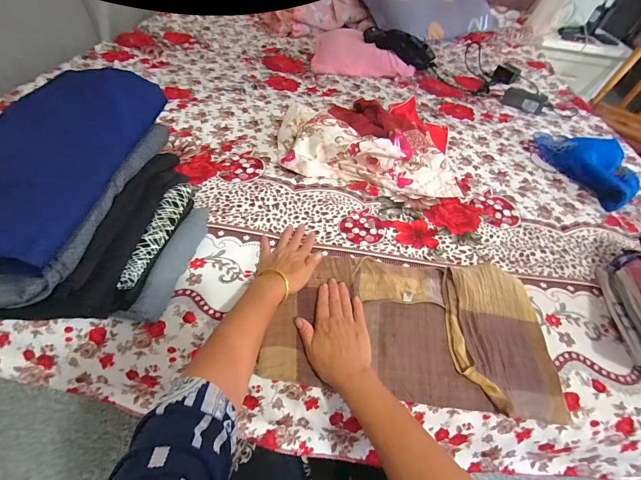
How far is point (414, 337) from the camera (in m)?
0.426
